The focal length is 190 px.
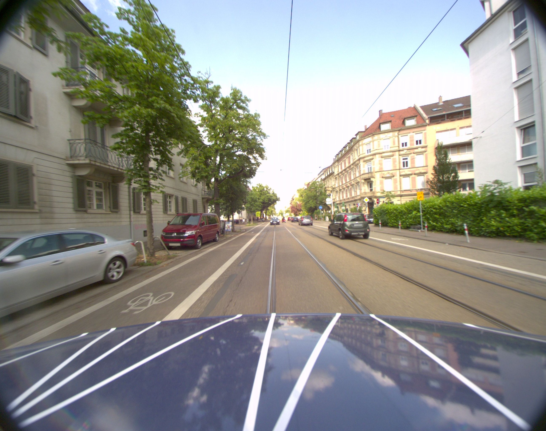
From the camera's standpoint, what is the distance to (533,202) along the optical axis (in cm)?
804

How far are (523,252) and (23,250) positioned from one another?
1443 centimetres

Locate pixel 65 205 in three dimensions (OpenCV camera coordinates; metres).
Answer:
(-9.35, -0.53, 8.60)

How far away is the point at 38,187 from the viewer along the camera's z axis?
7654 mm

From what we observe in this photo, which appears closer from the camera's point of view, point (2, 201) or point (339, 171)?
point (2, 201)

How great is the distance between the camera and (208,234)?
37.6 feet

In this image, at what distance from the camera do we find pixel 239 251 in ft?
32.4

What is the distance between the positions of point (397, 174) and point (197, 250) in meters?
35.2

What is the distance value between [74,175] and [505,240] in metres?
20.5

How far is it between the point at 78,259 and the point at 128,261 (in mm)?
1442

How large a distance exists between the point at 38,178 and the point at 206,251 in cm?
722

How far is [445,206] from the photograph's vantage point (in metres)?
12.0

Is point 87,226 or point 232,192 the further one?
point 232,192

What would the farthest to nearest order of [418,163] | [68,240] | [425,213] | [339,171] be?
[339,171] → [418,163] → [425,213] → [68,240]

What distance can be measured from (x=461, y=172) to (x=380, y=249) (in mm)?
33246

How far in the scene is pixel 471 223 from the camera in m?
10.6

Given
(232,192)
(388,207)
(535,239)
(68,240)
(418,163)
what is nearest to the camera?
(68,240)

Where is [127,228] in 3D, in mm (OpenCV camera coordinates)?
(-9236, 678, 12070)

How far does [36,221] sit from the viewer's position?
7.55 meters

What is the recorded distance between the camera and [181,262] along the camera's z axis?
783 centimetres

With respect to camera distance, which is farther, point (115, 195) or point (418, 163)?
point (418, 163)

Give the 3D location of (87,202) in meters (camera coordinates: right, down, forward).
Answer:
(-9.80, -0.77, 10.06)

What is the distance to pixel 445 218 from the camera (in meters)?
12.2
